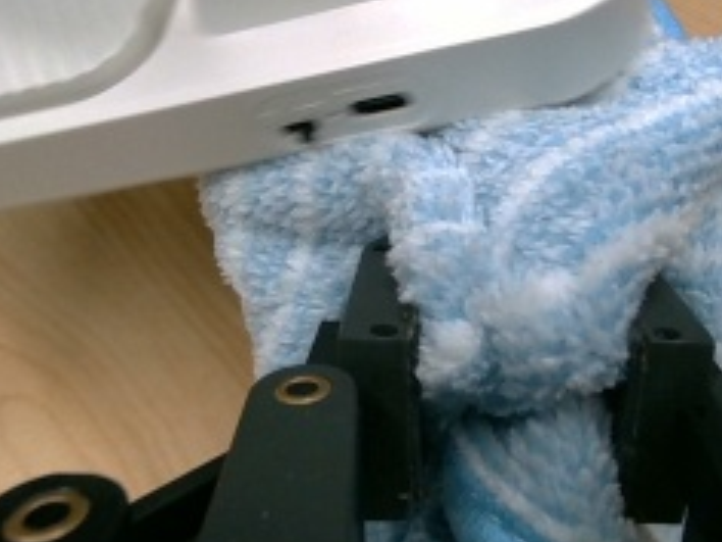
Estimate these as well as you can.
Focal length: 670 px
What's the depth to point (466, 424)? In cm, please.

8.5 centimeters

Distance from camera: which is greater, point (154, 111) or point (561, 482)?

point (154, 111)

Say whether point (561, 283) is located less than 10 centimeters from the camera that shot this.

yes

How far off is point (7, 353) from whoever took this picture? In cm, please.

18.9 centimeters

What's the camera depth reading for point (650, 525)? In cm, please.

7.9 centimeters

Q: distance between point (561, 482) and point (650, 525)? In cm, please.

1.3 centimeters

